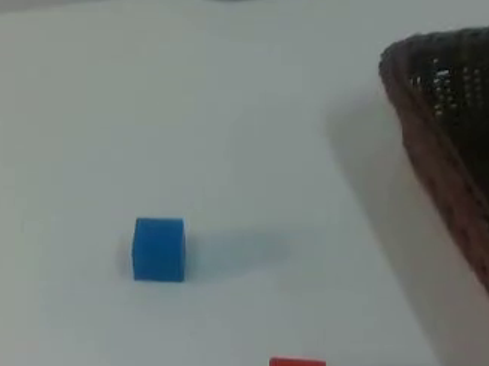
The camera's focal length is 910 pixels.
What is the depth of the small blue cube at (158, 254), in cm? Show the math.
Real size ~ 3.7 cm
Opposite edges: (158, 218), (158, 280)
Size in the image = 280 - 218 = 62 px
Distance = focal length * real size / size in the image = 910 * 3.7 / 62 = 54.3 cm
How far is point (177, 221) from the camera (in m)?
0.54
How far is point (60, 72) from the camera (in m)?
0.70
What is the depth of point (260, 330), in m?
0.52
